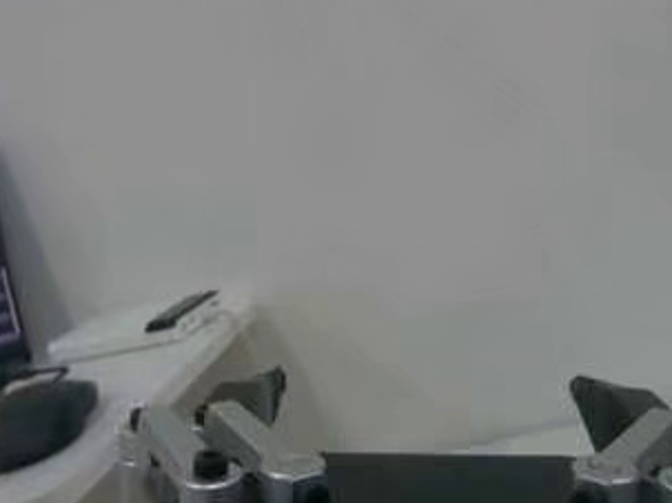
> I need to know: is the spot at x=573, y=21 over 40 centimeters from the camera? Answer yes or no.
Yes.
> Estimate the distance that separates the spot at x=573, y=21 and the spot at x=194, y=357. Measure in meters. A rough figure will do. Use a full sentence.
The direct distance between the spot at x=573, y=21 and the spot at x=194, y=357 works out to 0.45 meters.
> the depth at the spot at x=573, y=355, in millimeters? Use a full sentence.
The distance from the camera to the spot at x=573, y=355 is 706 millimeters.
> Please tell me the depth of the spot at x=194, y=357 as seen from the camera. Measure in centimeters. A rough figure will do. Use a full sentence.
The spot at x=194, y=357 has a depth from the camera of 65 centimeters.
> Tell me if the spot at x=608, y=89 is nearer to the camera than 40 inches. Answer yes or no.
Yes.
